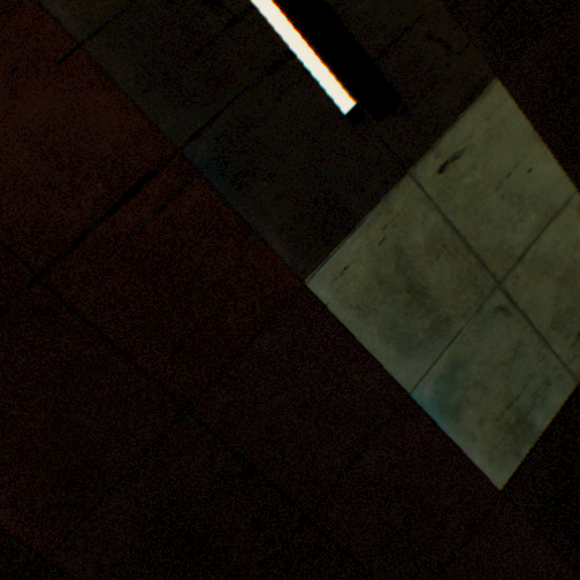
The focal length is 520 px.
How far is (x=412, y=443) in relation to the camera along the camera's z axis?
486 centimetres

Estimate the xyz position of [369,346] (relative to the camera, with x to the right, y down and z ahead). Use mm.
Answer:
(747, 546, 4794)

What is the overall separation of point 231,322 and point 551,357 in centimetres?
351

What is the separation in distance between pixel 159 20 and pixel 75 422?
129 inches

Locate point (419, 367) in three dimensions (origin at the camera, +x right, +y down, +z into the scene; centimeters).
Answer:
(126, 77, 494)

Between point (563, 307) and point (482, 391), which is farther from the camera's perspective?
point (563, 307)

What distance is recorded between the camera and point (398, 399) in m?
4.84

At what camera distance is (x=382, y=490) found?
4.72 m

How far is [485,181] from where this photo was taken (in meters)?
5.33

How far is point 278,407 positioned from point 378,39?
3.54 metres

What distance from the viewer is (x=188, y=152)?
14.5 feet

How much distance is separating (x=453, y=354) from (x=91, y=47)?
4117mm

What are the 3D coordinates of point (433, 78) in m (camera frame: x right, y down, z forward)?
(1.41, -2.03, 5.22)

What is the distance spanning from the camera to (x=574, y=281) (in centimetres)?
561

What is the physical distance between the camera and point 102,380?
4069 millimetres

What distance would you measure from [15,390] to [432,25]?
497cm

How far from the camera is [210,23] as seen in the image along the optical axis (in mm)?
4581

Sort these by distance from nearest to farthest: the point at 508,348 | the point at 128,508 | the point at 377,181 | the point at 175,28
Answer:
the point at 128,508
the point at 175,28
the point at 377,181
the point at 508,348

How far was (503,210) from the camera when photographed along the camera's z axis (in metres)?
5.38

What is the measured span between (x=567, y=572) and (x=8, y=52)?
717cm

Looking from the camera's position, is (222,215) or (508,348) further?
(508,348)

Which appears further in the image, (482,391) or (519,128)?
(519,128)

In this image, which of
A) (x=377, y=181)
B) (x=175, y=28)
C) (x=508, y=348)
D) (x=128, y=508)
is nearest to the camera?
(x=128, y=508)
